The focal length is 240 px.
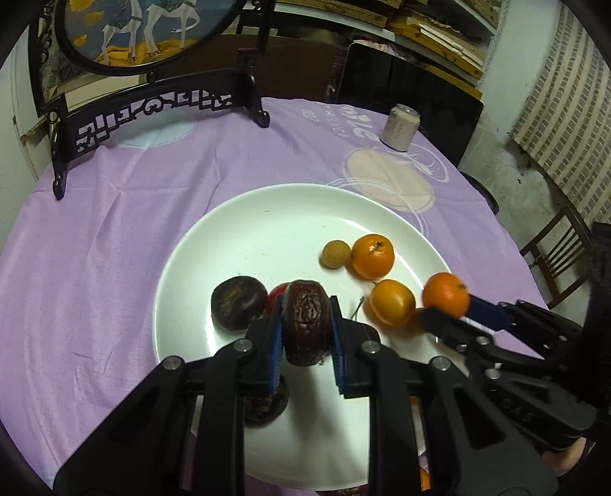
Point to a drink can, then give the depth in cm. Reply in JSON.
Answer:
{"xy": [400, 128], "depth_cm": 39.5}

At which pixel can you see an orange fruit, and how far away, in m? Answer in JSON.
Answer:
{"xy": [392, 303], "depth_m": 0.167}

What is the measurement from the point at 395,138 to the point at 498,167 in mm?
1272

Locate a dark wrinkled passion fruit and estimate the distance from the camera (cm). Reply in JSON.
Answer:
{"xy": [306, 321], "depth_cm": 10.1}

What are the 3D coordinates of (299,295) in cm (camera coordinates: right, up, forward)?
(-0.3, -2.6, 11.0)

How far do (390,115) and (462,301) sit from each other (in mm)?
404

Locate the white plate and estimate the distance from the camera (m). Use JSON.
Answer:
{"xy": [267, 220], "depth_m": 0.215}

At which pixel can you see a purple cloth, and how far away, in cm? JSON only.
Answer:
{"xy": [114, 247], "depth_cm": 17.3}

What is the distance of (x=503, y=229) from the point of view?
33.4 centimetres

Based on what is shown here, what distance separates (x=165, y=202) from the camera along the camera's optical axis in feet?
0.741

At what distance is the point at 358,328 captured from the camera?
0.092m

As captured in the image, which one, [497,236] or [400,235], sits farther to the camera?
[497,236]

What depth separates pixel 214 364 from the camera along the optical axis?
6.7 centimetres

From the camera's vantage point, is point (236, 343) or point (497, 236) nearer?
point (236, 343)

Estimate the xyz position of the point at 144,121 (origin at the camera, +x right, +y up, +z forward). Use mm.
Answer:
(-272, 205, 289)

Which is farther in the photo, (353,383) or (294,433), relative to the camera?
(294,433)

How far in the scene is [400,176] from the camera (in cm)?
35.4

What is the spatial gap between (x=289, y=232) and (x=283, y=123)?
27.3 cm

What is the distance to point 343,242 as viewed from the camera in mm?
203

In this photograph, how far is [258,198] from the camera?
0.686 ft

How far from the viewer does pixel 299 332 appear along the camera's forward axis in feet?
0.322

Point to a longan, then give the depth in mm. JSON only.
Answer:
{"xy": [335, 255], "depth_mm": 198}

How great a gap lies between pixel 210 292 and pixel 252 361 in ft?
0.348
